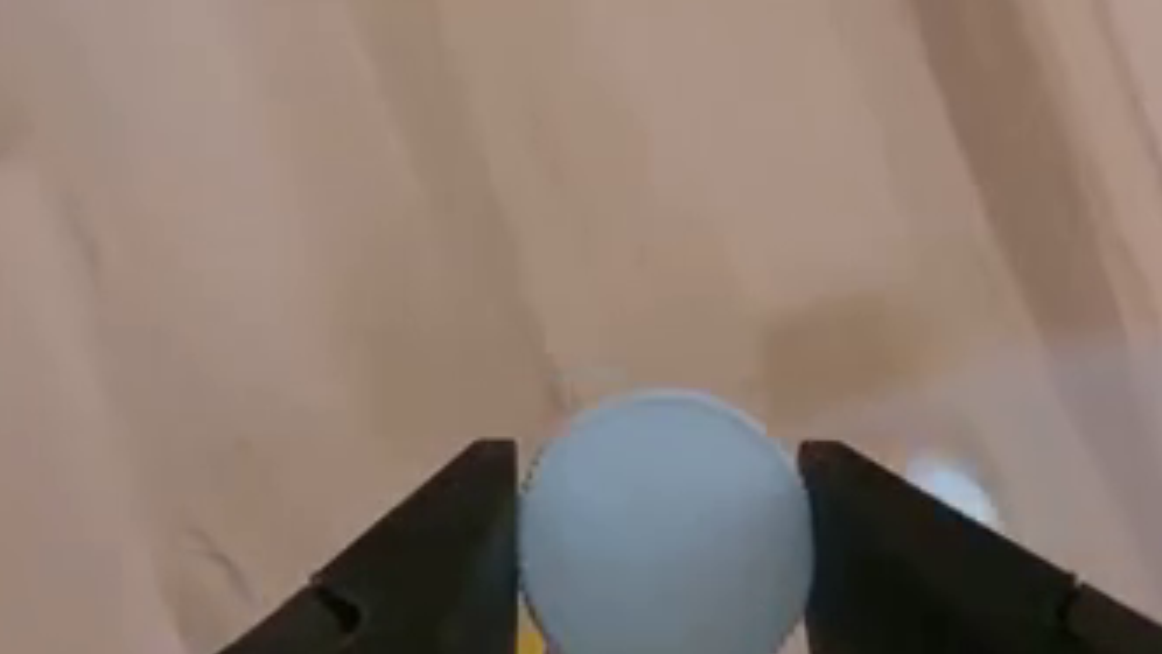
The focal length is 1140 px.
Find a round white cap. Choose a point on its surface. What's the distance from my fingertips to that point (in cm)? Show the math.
Where the fingertips would meet: at (681, 482), depth: about 10.9 cm
Round white cap: at (666, 508), depth: about 8.9 cm
Ahead = object depth - fingertip depth = 8.9 - 10.9 = -2.0 cm
Right of the fingertips: about -0.3 cm
Down from the fingertips: about -0.1 cm
Total distance = sqrt(ahead^2 + right^2 + down^2) = sqrt((-2.0)^2 + (-0.3)^2 + (-0.1)^2) = 2.0 cm
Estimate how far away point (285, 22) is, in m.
0.25
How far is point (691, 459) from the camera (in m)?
0.09
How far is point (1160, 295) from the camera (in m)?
0.28
